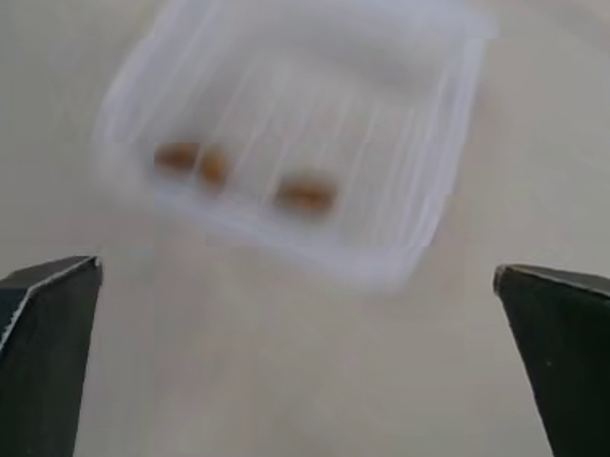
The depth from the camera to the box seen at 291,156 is 25.2 centimeters.
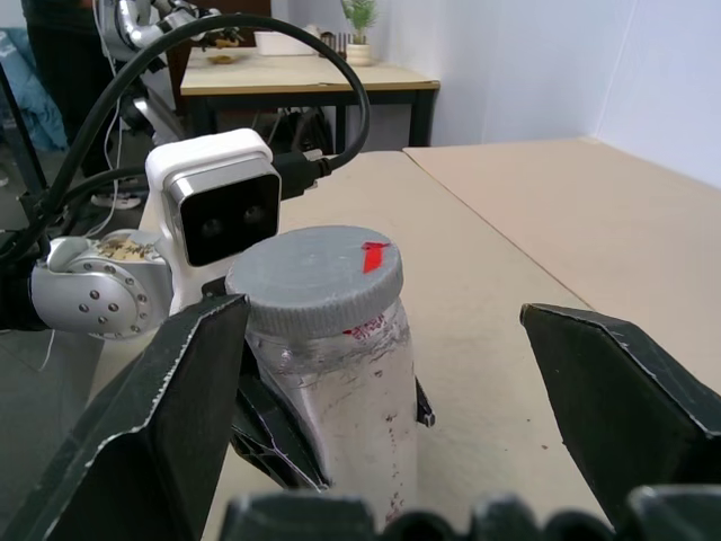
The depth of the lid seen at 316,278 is 12.3 centimeters.
